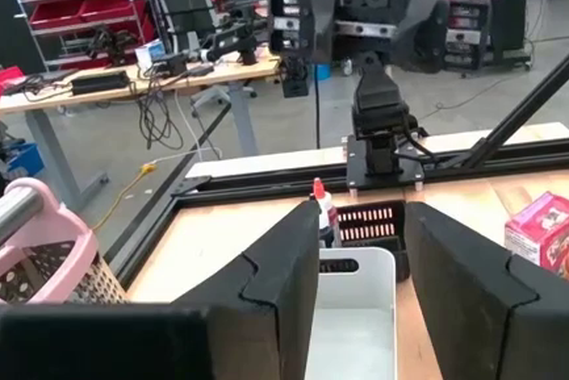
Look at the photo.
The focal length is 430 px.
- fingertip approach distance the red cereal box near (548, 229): 23.6 cm
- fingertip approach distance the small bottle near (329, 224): 34.6 cm
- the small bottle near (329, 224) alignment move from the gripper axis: left: 0.7 cm / down: 19.8 cm
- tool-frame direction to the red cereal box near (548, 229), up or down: down
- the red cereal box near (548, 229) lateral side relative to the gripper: right
